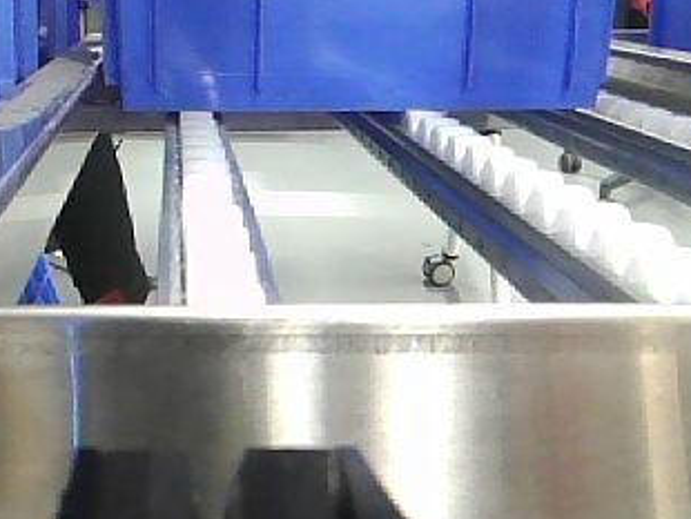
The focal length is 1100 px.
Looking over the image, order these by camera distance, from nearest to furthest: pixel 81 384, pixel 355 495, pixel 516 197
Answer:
pixel 355 495 → pixel 81 384 → pixel 516 197

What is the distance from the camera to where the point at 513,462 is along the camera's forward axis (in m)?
0.246

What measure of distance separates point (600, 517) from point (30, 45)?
0.585 metres

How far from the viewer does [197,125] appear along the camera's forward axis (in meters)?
0.652

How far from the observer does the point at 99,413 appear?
0.751 feet

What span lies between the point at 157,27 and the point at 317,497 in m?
0.632

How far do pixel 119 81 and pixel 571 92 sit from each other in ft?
0.996

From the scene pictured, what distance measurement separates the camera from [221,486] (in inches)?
9.37

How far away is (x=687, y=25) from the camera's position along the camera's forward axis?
0.998m

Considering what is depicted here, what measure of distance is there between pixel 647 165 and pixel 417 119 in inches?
5.84

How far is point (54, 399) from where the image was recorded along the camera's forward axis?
228mm

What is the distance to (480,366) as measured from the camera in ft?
0.787

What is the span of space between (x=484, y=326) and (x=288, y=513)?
0.140 m

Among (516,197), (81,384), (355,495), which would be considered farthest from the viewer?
(516,197)

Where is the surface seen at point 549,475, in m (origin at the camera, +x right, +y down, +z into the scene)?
(0.043, 0.047, 0.247)

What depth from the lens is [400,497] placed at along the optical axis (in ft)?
0.794

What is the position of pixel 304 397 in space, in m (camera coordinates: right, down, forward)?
(-0.009, 0.029, 0.235)

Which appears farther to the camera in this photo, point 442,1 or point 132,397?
point 442,1

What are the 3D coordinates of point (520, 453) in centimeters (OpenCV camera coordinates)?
(3.7, 4.2, 24.6)

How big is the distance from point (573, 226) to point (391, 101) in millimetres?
313

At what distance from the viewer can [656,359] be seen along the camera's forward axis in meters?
0.242

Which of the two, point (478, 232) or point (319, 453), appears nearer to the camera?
point (319, 453)
